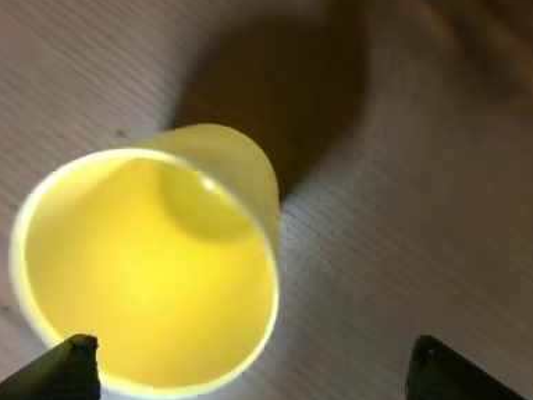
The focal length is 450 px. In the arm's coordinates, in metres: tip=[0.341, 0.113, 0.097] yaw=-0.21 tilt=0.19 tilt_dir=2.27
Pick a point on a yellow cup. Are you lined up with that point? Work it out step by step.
Yellow cup: pixel (144, 276)
Where the gripper would land: (285, 196)
Offset right in the picture ≈ -0.048 m
Offset up in the picture ≈ -0.019 m
Picture right, in the arm's axes = (cos(yaw), sin(yaw)) = (cos(-0.21), sin(-0.21)) = (0.978, -0.208)
Picture up, in the arm's axes = (-sin(yaw), cos(yaw)) = (0.208, 0.978)
Move = offset right * picture right + offset up * picture up = -0.048 * (0.978, -0.208) + (-0.019) * (0.208, 0.978) = (-0.051, -0.009) m
New position = tip + move = (0.341, 0.113) + (-0.051, -0.009) = (0.290, 0.104) m
Length of the move = sqrt((-0.051)^2 + (-0.009)^2) = 0.052 m
Lined up (within 0.02 m)? 0.052 >= 0.02, so no
